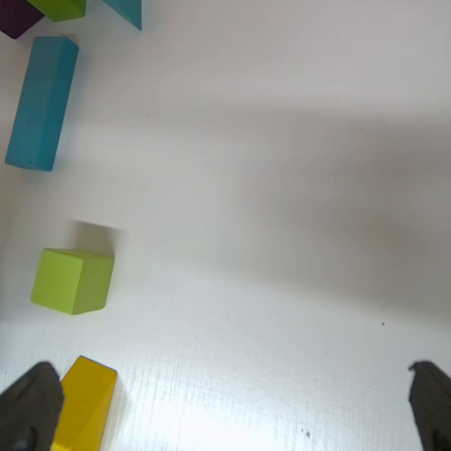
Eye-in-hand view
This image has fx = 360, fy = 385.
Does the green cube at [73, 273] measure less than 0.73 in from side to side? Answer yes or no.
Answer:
No
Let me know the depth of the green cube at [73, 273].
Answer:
Approximately 8 in
